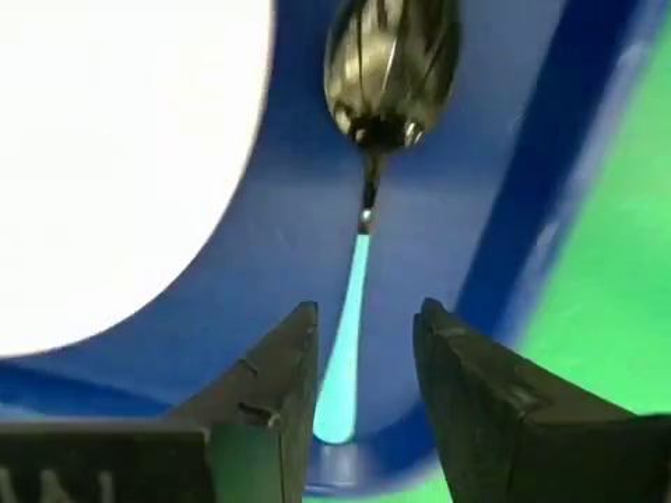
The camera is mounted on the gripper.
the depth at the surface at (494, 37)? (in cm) 14.6 cm
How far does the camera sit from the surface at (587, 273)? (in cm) 17.6 cm
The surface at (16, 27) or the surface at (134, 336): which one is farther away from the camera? the surface at (134, 336)
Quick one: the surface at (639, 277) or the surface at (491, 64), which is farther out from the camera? the surface at (639, 277)
